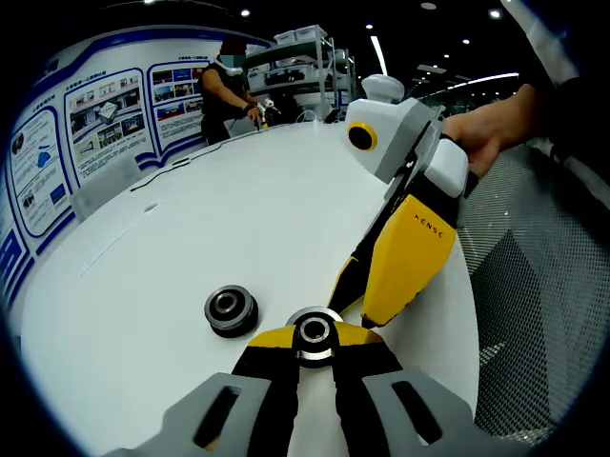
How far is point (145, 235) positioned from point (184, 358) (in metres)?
0.273

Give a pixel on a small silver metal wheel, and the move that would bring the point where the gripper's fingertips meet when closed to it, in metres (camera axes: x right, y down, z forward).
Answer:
(314, 334), offset (-0.001, 0.009, 0.007)

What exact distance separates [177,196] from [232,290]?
1.253 ft

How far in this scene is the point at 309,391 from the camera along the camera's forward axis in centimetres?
10.1

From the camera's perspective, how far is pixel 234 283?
7.27 inches

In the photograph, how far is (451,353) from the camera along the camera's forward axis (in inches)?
4.09

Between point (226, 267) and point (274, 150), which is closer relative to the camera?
point (226, 267)

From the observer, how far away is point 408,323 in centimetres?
13.4

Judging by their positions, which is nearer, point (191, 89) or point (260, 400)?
point (260, 400)

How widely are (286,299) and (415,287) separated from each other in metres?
0.116

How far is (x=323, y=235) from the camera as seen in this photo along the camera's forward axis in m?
0.235

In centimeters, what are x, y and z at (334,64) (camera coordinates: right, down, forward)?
(32.2, -234.7, 205.1)

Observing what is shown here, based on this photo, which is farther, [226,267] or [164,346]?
[226,267]

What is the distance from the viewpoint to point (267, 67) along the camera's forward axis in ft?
8.205

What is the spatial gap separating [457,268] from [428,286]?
4.8cm

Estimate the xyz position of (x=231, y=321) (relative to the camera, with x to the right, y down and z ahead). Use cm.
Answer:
(-5.8, 6.4, 13.0)

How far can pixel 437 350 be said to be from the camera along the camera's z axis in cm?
10.9

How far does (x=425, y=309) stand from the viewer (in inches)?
5.54
